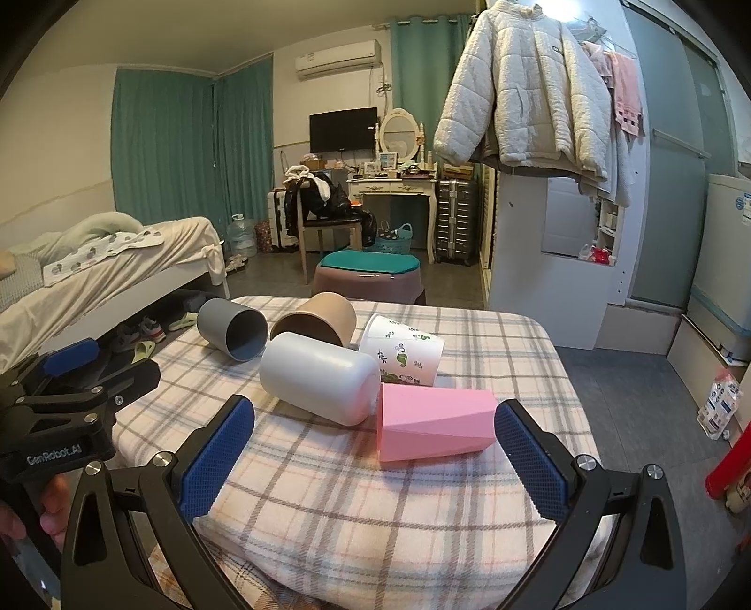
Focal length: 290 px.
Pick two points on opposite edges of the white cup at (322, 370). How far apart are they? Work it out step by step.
Actual span ~ 6.5 cm
Opposite edges: (309, 410), (331, 344)
Span in pixels = sqrt((331 - 309)**2 + (410 - 344)**2) = 70 px
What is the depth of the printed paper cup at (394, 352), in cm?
29.4
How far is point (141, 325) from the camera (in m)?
1.29
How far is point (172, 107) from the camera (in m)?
2.08
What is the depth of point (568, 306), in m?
1.13
